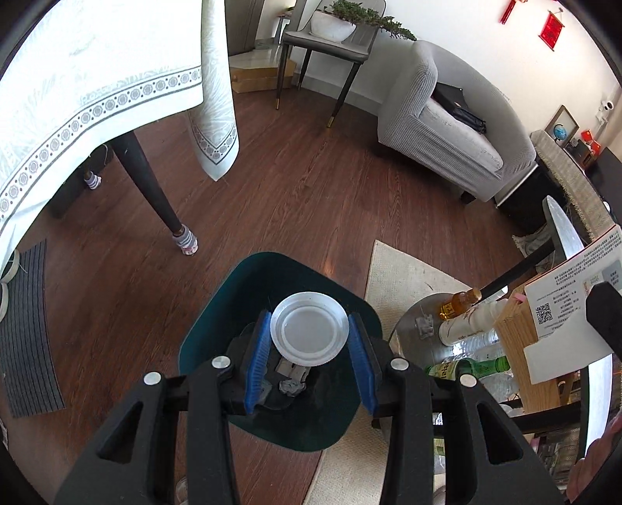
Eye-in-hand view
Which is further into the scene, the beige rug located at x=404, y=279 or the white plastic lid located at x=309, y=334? the beige rug
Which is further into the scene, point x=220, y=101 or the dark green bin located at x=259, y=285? the dark green bin located at x=259, y=285
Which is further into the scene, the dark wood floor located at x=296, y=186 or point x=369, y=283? the dark wood floor located at x=296, y=186
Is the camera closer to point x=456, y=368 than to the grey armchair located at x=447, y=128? yes
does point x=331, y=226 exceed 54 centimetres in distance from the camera yes
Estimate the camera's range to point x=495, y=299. around 447 millimetres
